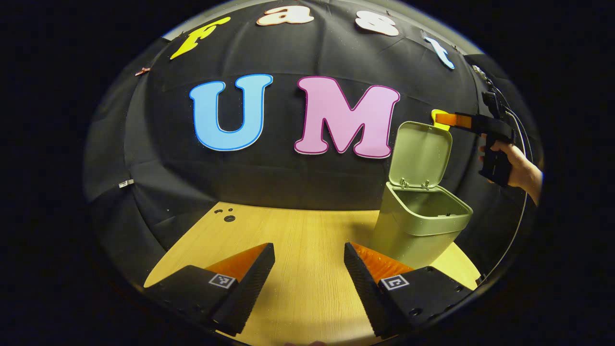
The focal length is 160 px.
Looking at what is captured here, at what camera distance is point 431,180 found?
358mm

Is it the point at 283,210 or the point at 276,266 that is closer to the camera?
the point at 276,266

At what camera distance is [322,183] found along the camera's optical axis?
593mm

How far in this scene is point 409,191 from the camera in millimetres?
375

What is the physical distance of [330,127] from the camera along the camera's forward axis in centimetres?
46.6

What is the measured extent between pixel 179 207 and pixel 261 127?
66.3 centimetres

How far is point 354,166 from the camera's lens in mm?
545

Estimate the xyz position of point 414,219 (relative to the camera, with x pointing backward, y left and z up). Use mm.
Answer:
(-215, -187, -83)

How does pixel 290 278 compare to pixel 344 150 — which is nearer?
pixel 290 278

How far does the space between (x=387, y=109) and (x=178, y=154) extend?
33.74 inches

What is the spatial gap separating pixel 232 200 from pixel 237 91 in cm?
54.1

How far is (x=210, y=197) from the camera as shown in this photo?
655 mm

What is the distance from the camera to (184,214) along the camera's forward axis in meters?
0.62

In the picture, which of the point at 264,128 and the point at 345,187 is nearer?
the point at 264,128

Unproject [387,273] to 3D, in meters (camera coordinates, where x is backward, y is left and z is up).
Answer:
(-0.077, -0.055, -0.076)

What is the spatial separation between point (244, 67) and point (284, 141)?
0.34m

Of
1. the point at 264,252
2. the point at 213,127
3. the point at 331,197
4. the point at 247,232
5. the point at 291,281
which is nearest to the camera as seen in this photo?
the point at 264,252

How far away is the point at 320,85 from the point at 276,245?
0.62m

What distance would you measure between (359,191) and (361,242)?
0.24m

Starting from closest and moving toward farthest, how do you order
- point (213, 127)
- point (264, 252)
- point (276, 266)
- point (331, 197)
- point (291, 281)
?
1. point (264, 252)
2. point (291, 281)
3. point (276, 266)
4. point (213, 127)
5. point (331, 197)

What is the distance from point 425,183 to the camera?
362 mm

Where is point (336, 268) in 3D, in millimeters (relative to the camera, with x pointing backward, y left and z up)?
(-387, -85, -312)

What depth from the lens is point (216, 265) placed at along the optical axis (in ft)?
0.28
